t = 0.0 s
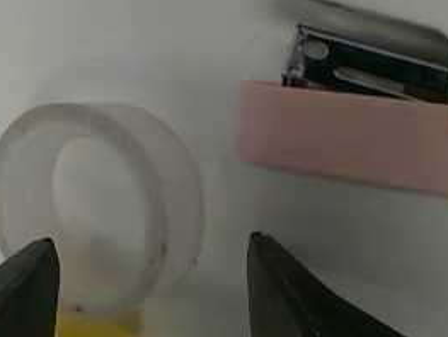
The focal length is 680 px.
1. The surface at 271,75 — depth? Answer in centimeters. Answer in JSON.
{"answer_cm": 15.1}
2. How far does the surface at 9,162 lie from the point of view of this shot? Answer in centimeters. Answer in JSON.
{"answer_cm": 17.5}
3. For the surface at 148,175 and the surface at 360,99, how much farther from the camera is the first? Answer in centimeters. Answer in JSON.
{"answer_cm": 4.0}
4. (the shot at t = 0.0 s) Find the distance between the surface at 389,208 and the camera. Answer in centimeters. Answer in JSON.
{"answer_cm": 14.4}
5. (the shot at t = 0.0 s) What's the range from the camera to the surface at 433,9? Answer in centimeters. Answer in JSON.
{"answer_cm": 11.5}
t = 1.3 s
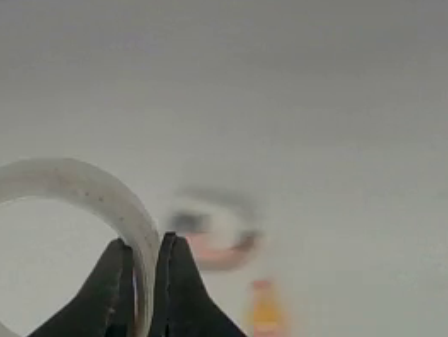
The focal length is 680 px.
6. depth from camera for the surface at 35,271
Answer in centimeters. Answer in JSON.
{"answer_cm": 49.1}
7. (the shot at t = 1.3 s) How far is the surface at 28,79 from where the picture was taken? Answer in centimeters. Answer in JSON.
{"answer_cm": 56.9}
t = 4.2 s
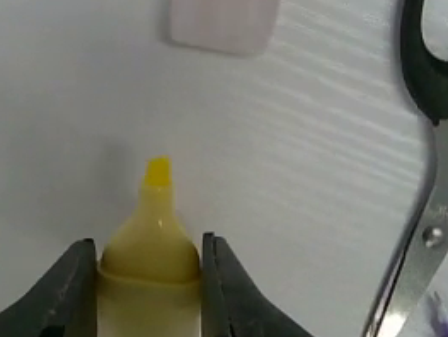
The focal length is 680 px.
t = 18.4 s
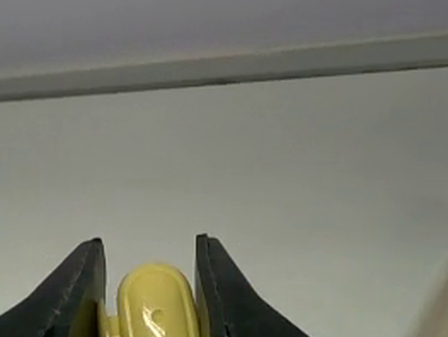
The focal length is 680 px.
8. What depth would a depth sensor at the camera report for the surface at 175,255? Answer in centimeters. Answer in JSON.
{"answer_cm": 52.2}
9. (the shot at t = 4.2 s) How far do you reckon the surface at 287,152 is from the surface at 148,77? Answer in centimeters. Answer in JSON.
{"answer_cm": 3.8}
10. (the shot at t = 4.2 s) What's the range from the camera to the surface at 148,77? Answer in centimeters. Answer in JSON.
{"answer_cm": 16.1}
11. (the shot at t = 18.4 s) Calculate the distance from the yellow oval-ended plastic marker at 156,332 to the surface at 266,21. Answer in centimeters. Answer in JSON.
{"answer_cm": 48.2}
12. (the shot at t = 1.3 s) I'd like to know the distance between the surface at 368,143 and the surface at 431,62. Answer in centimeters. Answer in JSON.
{"answer_cm": 6.0}
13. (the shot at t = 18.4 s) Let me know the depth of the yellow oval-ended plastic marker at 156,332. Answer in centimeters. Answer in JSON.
{"answer_cm": 10.9}
